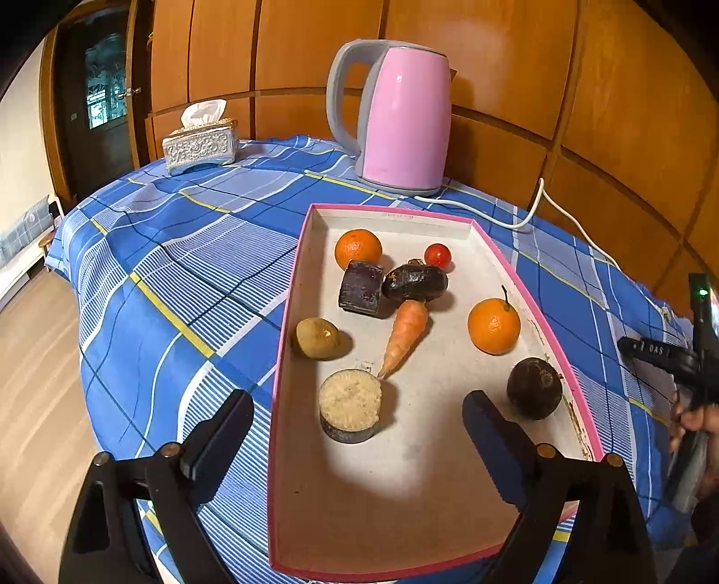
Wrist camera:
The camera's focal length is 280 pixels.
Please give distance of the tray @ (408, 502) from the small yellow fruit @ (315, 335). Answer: 0.106 m
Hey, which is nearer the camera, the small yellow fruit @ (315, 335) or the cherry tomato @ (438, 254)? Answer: The small yellow fruit
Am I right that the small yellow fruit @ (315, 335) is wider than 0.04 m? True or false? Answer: False
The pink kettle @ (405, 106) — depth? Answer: 0.289 m
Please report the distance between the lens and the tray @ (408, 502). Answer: 0.114 m
